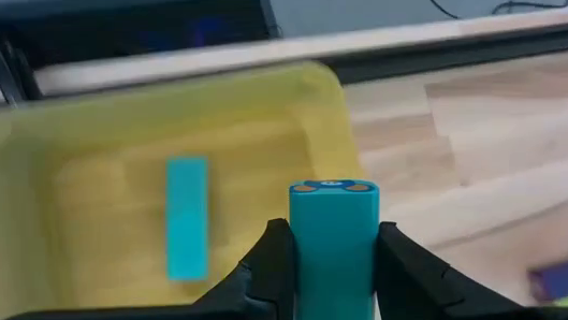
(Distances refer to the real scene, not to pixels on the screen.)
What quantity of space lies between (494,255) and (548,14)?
0.719ft

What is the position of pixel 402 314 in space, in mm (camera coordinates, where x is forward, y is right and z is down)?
(74, 26, 34)

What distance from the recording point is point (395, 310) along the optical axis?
0.256ft

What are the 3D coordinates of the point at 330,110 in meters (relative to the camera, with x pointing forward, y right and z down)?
(0.203, 0.027, -0.029)

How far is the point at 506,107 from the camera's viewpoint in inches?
11.29

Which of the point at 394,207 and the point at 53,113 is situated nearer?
the point at 53,113

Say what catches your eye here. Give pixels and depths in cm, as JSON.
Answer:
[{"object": "cyan block", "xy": [333, 270], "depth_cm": 8.7}]

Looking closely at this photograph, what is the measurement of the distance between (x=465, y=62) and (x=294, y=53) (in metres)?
0.145

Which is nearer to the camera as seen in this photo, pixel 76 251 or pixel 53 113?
pixel 53 113

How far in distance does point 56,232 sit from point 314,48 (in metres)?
0.210

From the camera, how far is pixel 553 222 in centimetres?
27.6

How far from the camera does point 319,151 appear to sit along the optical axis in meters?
0.253

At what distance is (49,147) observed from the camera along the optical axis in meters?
0.215

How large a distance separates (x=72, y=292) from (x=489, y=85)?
1.135 ft

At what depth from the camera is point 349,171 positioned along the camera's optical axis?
20.3 cm

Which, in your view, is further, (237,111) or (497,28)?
(497,28)

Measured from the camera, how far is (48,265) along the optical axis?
20.9 cm

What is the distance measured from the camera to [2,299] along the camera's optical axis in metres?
0.166
